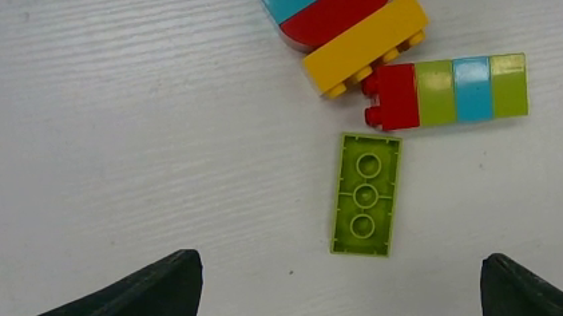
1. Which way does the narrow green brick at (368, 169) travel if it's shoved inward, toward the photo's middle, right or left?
left
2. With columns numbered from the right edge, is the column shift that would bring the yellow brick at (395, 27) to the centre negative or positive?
positive
